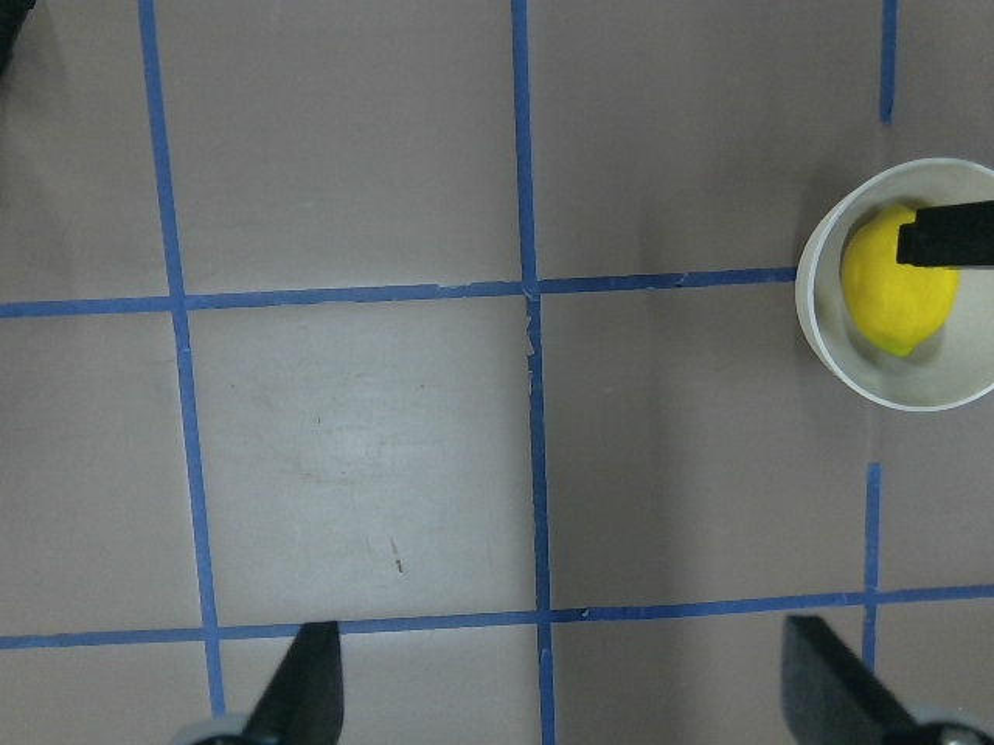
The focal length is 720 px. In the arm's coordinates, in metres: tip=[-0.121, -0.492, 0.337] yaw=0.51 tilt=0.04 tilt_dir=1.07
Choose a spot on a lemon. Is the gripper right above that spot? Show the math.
Lemon: at (898, 303)
Spot straight below the gripper: (508, 411)
Offset right in the image ≈ 0.240 m
Offset up in the image ≈ 0.069 m
Image right, in the arm's axes = (cos(yaw), sin(yaw)) = (cos(0.51), sin(0.51)) = (0.873, 0.488)
Image up, in the arm's axes = (-sin(yaw), cos(yaw)) = (-0.488, 0.873)
Move = offset right × image right + offset up × image up = 0.240 × (0.873, 0.488) + 0.069 × (-0.488, 0.873) = (0.176, 0.177) m
Target = tip + move = (-0.121, -0.492) + (0.176, 0.177) = (0.055, -0.315) m
Distance to move = √(0.176² + 0.177²) = 0.250 m
Lined up (within 0.02 m)? 0.250 ≥ 0.02, so no
